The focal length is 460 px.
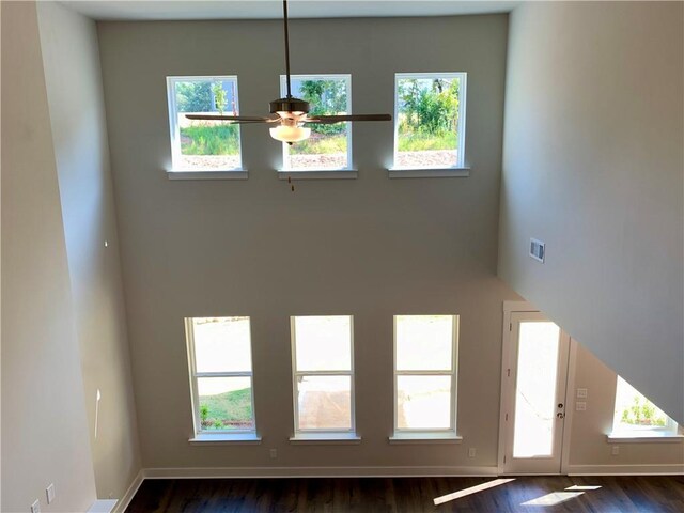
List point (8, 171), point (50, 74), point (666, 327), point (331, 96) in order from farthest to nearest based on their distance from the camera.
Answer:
point (331, 96), point (50, 74), point (8, 171), point (666, 327)

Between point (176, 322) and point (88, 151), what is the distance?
204cm

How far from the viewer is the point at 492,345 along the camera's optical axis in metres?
5.34

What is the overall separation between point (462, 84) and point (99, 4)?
3540mm

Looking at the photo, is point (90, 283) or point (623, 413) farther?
point (623, 413)

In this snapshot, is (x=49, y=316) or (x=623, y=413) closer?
(x=49, y=316)

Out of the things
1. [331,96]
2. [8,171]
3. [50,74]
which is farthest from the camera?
[331,96]

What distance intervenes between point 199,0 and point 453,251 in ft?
11.5

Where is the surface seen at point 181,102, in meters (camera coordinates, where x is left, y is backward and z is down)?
(1.72, -4.93, -1.65)

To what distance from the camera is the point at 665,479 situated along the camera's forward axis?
548cm

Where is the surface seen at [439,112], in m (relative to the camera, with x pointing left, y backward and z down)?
(-1.05, -4.95, -1.54)

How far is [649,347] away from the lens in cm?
243

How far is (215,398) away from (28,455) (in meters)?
2.79

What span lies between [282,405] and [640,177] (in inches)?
172

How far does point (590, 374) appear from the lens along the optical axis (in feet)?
17.8

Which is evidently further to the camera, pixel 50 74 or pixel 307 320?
pixel 307 320

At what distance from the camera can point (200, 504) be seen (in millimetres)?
5176

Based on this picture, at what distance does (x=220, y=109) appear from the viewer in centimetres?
491

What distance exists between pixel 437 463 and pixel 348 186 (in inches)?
137

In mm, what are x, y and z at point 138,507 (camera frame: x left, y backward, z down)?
(2270, -5145, 2795)

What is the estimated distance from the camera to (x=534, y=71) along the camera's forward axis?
13.1 feet

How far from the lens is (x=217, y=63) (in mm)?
4738

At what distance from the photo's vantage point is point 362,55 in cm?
472
